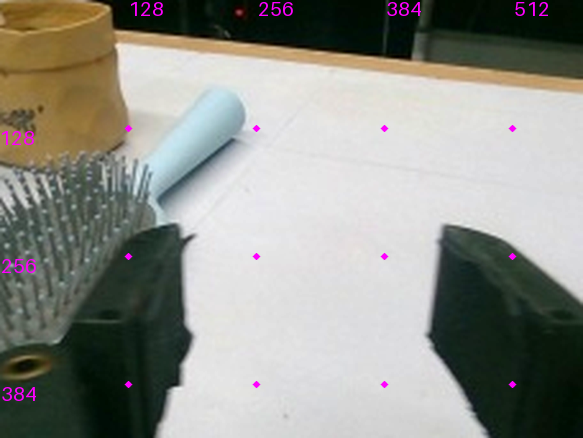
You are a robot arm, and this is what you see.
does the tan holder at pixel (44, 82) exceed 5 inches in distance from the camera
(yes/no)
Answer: yes
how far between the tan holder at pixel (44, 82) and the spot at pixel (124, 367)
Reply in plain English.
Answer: I get 9.3 inches.
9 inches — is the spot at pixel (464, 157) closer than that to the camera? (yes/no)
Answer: no
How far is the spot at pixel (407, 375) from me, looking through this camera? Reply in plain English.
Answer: 7.2 inches.
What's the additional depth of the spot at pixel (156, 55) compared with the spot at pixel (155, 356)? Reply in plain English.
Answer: The spot at pixel (156, 55) is farther by 15.5 inches.
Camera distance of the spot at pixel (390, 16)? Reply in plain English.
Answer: It's about 64.9 inches away.
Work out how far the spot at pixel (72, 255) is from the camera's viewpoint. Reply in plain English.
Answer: It's 6.6 inches away.
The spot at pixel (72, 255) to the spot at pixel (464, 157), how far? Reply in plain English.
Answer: That's roughly 8.9 inches.
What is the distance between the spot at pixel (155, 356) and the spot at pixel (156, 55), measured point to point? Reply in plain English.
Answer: About 17.1 inches.
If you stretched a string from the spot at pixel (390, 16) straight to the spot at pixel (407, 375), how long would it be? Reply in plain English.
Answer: Estimated: 63.5 inches.
